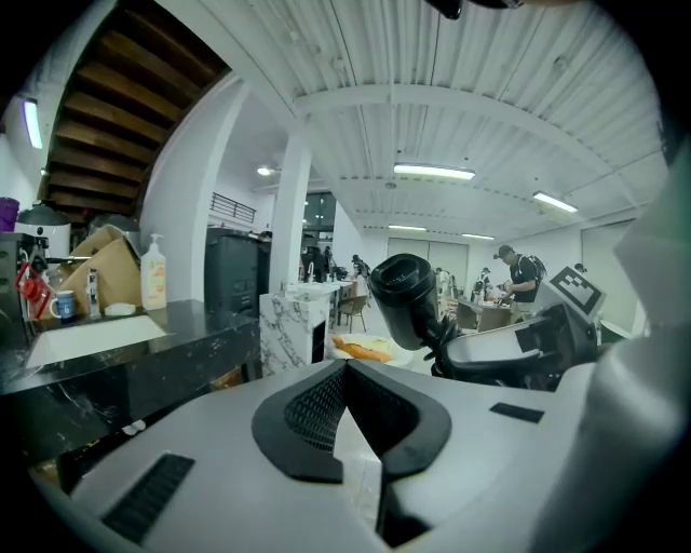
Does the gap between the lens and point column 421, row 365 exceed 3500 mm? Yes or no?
no

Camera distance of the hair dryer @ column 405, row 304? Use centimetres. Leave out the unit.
15.5

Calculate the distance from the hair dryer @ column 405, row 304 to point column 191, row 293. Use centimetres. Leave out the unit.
126.6

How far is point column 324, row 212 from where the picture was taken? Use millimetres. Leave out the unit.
5475

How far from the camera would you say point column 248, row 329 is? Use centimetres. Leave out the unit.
52.0

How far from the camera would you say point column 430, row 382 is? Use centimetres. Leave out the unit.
6.9

